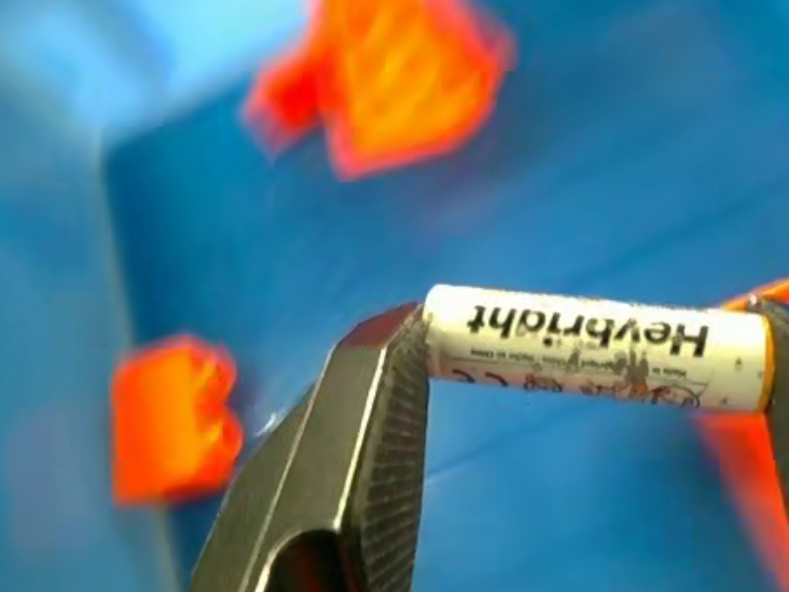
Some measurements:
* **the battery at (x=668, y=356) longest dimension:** 5 centimetres
